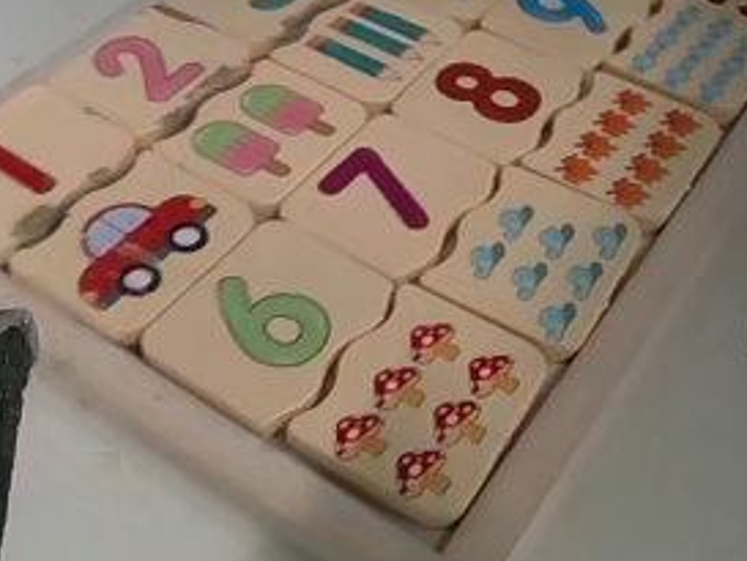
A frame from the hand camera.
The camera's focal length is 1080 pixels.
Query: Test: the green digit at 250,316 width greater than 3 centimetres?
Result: no
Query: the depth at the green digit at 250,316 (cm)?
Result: ~17.2 centimetres
